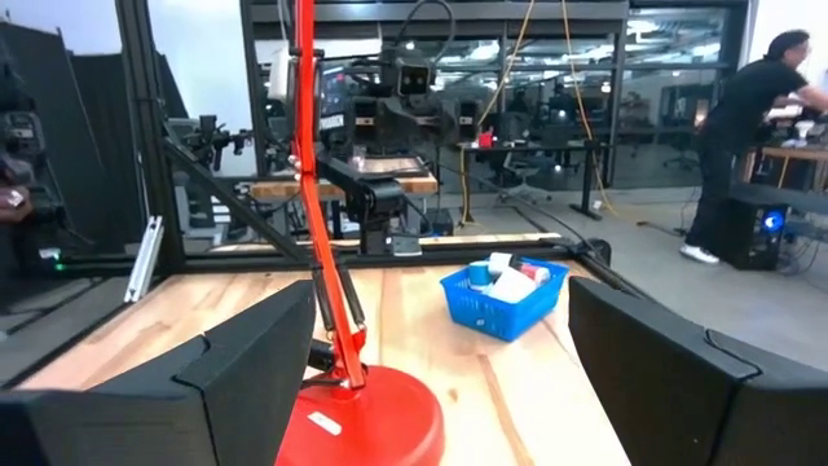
[request] Which way is the blue tray at column 503, row 297 from the fingertips, left or right, and how far? Give it in centimetres.
[reply] Right by 9.8 cm
[request] Given the gripper's current pointing direction, how far ahead of the fingertips is the blue tray at column 503, row 297? Give it in centimetres.
[reply] Approx. 34.5 cm
